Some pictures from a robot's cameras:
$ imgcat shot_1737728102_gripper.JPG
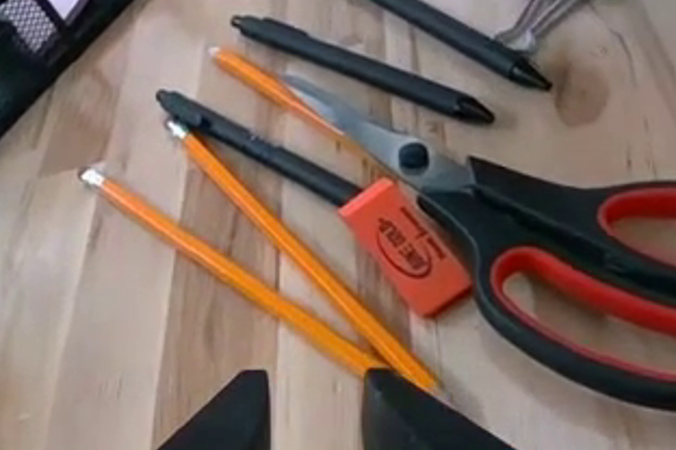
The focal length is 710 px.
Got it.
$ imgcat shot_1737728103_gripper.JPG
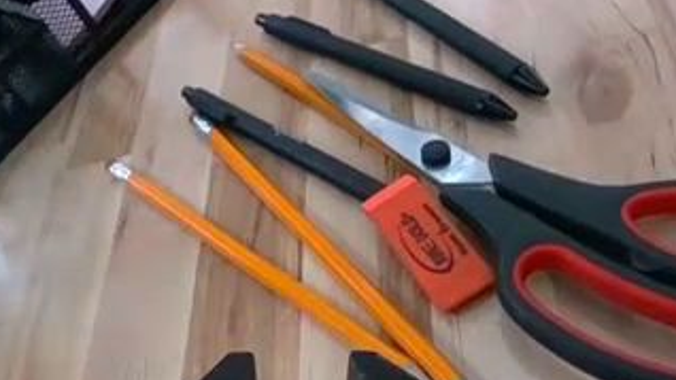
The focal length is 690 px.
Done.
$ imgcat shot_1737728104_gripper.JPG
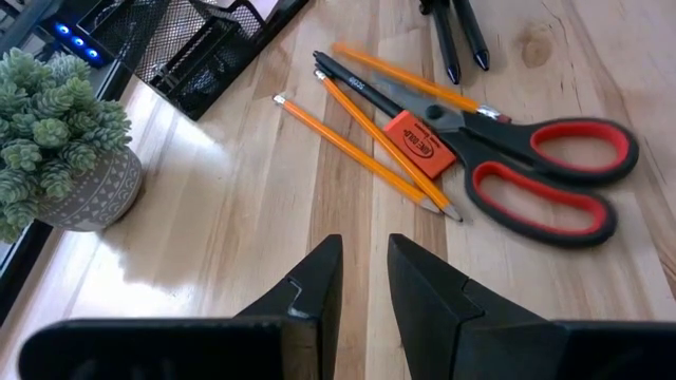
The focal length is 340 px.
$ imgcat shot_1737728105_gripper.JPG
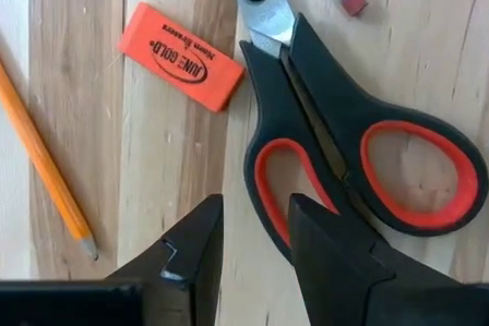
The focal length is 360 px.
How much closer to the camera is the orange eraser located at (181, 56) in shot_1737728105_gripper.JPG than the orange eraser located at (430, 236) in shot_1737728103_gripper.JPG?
9.6 cm

